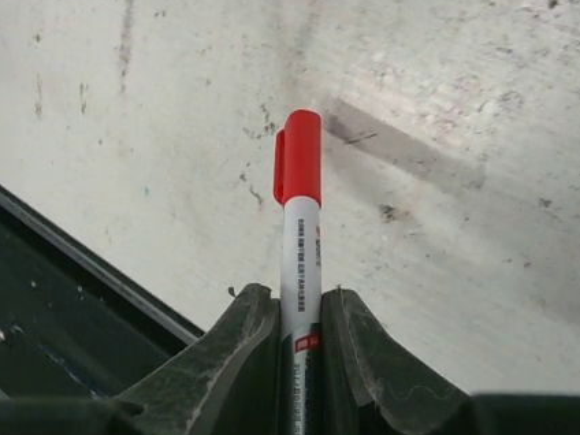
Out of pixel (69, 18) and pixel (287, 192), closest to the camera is pixel (287, 192).
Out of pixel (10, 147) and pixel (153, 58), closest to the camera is pixel (153, 58).
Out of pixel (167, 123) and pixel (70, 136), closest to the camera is pixel (167, 123).
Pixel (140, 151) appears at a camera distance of 26.5 centimeters.
